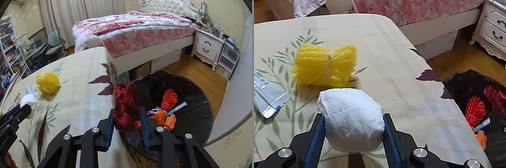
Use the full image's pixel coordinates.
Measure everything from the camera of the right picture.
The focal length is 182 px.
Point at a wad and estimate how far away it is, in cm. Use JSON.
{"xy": [352, 124], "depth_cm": 10.7}
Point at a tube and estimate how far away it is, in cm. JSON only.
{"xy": [256, 89], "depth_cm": 18.6}
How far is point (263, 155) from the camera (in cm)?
14.5
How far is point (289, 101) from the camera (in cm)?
19.9
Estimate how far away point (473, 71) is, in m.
0.364
